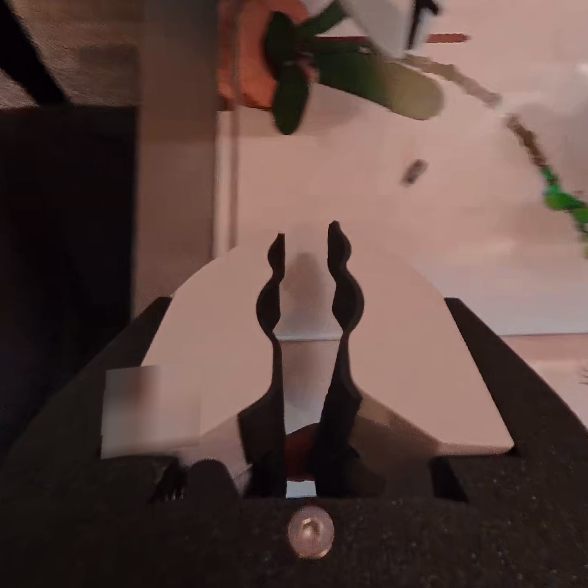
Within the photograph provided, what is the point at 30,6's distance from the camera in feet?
2.990

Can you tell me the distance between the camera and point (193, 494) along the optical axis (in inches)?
2.36

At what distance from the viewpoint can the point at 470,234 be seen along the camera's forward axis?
16.2cm

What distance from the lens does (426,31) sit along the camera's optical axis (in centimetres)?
13.0

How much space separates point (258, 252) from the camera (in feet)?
0.361

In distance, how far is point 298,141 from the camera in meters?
0.165

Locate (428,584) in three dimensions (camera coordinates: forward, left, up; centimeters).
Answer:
(4.7, -1.6, -3.3)

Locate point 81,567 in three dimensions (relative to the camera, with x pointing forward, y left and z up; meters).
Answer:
(0.051, 0.025, -0.032)

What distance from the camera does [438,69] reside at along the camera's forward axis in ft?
0.540

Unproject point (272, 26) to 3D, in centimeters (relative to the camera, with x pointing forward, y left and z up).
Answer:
(16.8, 0.9, 12.3)

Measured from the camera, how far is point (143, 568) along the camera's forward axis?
0.050 metres

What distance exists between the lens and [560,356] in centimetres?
15.9
